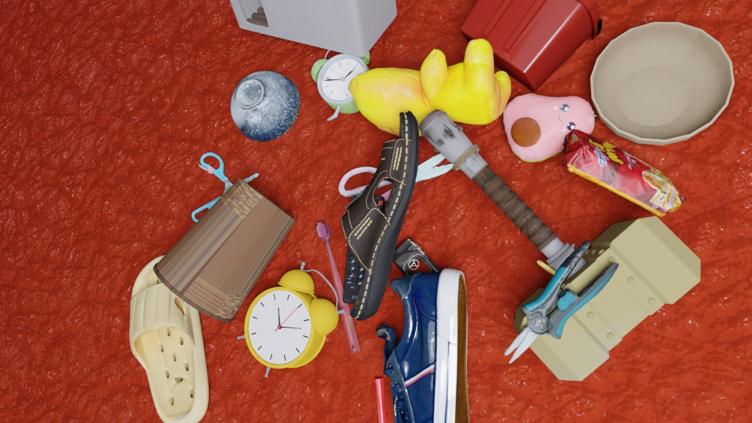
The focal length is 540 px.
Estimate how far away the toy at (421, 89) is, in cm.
70.2
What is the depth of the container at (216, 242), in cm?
76.1
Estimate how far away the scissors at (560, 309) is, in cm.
55.0
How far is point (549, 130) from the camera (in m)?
0.663
